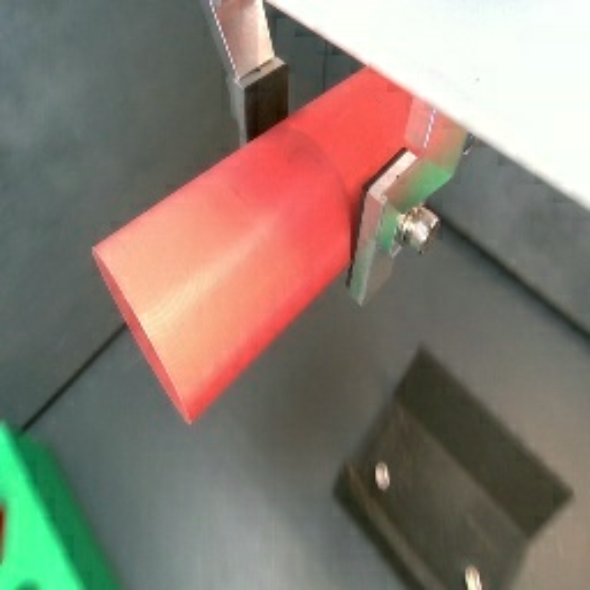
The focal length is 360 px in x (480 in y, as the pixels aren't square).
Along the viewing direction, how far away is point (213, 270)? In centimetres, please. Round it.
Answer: Approx. 11 cm
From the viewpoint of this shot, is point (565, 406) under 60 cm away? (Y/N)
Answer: Y
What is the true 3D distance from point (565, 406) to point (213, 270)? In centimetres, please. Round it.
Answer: Approx. 32 cm
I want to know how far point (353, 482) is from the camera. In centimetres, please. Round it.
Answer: Approx. 22 cm
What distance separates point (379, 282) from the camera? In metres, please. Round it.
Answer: Approx. 0.14 m
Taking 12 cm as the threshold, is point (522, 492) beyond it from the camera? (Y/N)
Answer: Y
